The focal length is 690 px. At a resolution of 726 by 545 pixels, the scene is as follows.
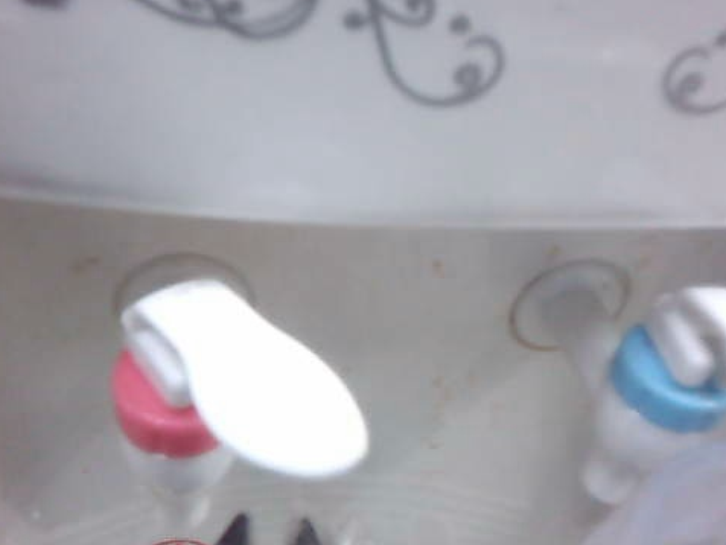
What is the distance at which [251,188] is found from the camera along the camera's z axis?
0.105m

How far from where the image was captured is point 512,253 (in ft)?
0.592

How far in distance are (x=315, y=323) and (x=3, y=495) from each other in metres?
0.103

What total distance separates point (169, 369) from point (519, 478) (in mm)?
172

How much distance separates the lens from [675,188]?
118 mm

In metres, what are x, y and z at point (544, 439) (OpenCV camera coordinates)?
(0.061, 0.056, 0.236)

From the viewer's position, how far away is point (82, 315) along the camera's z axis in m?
0.166

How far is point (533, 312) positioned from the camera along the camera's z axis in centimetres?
19.5

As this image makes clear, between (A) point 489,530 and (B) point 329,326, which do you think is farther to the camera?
(A) point 489,530

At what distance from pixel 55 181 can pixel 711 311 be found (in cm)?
11.8

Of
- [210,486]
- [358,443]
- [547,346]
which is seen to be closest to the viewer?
[358,443]

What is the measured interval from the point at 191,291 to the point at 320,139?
1.36 inches

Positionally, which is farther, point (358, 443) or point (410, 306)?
point (410, 306)

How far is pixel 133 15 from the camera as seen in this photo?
8.7cm

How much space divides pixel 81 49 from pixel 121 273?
0.264ft

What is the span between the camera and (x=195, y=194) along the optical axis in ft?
0.342

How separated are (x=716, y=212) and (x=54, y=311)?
0.466ft

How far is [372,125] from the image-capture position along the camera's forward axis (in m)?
0.102

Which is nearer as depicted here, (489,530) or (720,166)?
(720,166)

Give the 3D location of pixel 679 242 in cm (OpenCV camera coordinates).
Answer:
(8.4, -0.8, 18.8)

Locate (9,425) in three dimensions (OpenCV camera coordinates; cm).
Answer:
(-9.4, 4.1, 18.2)

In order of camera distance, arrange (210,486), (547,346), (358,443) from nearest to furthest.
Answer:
(358,443) → (210,486) → (547,346)

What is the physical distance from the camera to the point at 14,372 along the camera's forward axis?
0.562 feet
